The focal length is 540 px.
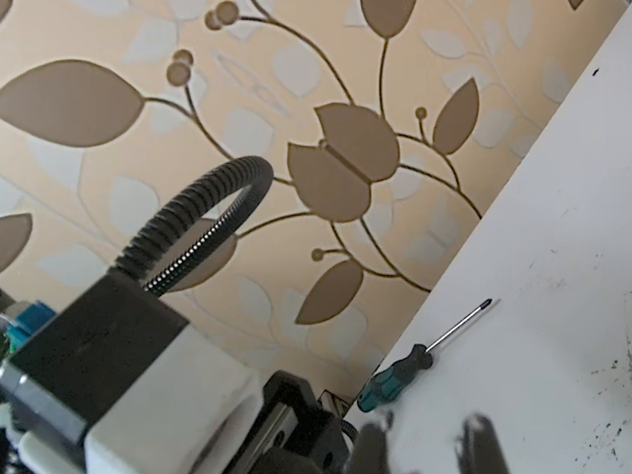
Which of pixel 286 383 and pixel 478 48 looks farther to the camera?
pixel 478 48

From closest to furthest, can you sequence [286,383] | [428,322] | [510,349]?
[286,383] → [510,349] → [428,322]

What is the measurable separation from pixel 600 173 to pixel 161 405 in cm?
53.9

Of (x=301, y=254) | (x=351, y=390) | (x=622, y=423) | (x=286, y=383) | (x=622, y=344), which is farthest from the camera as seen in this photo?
(x=351, y=390)

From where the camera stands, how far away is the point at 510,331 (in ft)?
1.76

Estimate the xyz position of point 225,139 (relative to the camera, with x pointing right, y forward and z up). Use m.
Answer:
(-0.108, 0.704, 0.120)

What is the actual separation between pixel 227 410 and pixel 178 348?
1.8 centimetres

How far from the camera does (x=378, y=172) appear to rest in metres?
0.74

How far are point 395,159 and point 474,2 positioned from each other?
239mm

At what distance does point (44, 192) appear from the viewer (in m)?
0.70

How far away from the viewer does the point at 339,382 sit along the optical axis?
815mm

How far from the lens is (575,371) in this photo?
1.441ft

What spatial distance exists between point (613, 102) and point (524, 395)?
34.3 cm

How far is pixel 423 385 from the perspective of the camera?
0.62m

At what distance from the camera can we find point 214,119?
2.285 feet

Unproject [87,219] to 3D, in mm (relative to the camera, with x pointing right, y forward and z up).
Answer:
(-264, 710, 27)

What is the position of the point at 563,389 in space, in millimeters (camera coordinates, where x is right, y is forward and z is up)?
(211, 442, -120)

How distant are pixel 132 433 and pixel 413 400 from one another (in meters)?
0.53

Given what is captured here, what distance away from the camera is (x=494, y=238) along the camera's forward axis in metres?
0.65

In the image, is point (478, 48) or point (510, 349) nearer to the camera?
point (510, 349)

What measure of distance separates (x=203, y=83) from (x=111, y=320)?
0.59 meters

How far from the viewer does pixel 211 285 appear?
0.75m

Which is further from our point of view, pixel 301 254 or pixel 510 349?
pixel 301 254
